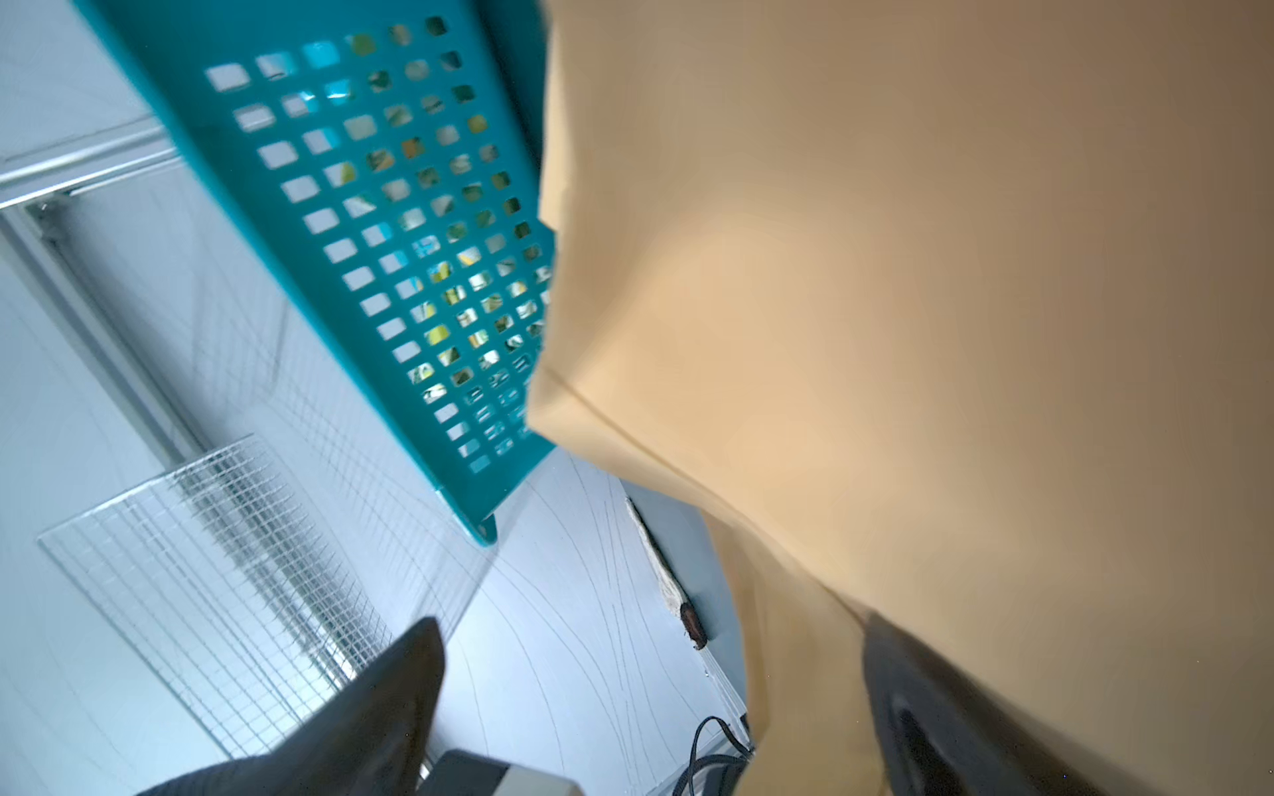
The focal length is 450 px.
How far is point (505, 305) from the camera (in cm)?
21.6
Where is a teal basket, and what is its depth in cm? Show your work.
Location: (338, 117)
Edge pixels: (277, 278), (509, 103)
Span in pixels = √((509 − 277)² + (278 − 103)²) = 291 px
Physical span ≈ 11.1 cm
Depth = focal length × physical span / span in pixels = 450 × 11.1 / 291 = 17.2 cm
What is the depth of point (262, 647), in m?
0.526
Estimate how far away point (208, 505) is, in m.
0.485
